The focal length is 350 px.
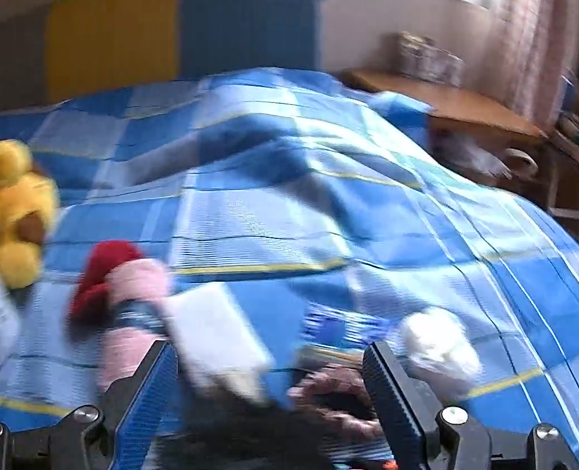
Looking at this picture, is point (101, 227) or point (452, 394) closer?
point (452, 394)

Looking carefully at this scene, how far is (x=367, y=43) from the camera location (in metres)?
1.11

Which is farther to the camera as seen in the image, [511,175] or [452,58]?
[452,58]

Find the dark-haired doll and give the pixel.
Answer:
(243, 466)

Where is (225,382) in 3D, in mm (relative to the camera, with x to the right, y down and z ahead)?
(-38, 89, 194)

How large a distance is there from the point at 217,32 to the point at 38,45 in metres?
0.51

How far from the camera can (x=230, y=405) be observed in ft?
0.56

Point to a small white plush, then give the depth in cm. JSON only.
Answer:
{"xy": [439, 349], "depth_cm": 22.4}

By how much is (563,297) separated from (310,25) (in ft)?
2.79

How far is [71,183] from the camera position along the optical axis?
483mm

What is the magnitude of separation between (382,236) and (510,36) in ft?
4.30

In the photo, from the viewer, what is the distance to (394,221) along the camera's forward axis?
0.41 metres

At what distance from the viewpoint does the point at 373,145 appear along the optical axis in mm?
530

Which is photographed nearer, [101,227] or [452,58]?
[101,227]

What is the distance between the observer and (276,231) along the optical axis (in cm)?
37.6

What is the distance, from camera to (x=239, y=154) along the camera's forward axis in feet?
1.62

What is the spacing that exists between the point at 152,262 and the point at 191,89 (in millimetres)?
570

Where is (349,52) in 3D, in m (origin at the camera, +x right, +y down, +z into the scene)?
(0.226, -0.666, 1.123)

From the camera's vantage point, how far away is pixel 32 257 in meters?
0.26
